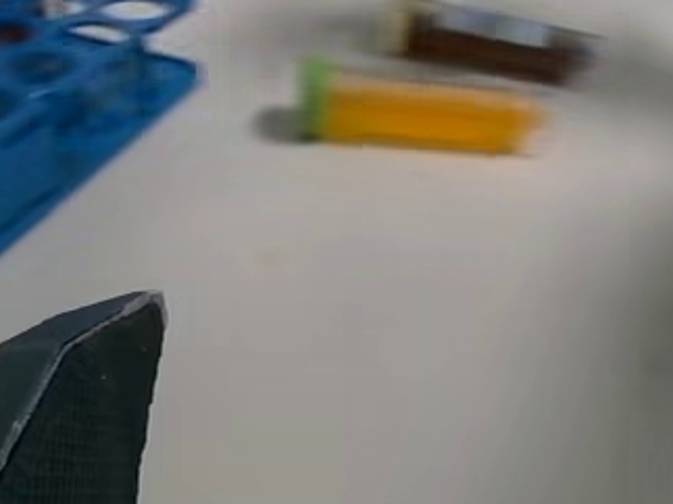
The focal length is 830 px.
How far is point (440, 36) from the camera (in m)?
0.436
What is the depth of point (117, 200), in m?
0.323
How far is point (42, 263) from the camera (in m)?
0.289
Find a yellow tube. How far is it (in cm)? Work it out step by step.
Location: (351, 109)
Opposite edges: (303, 96), (528, 136)
Size in pixels = √((528 - 303)² + (136 - 96)²) = 229 px
True size ≈ 10.4 cm
Depth = focal length × true size / size in pixels = 830 × 10.4 / 229 = 37.7 cm
